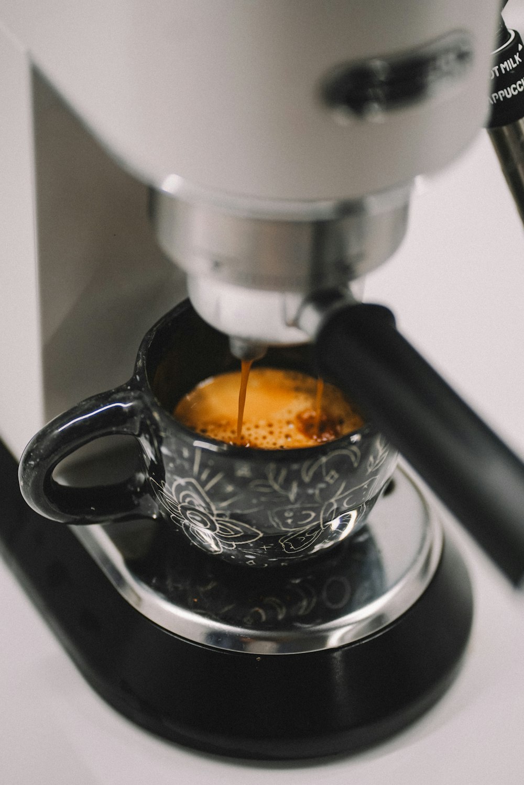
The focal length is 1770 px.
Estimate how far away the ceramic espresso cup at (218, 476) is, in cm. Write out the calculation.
Opposite edges: (92, 395), (318, 552)
Actual size ≈ 9.1 cm
Size in the image = √((318 - 92)² + (552 - 395)²) = 275 px
Depth = focal length · actual size / size in the image = 1770 · 9.1 / 275 = 58.6 cm
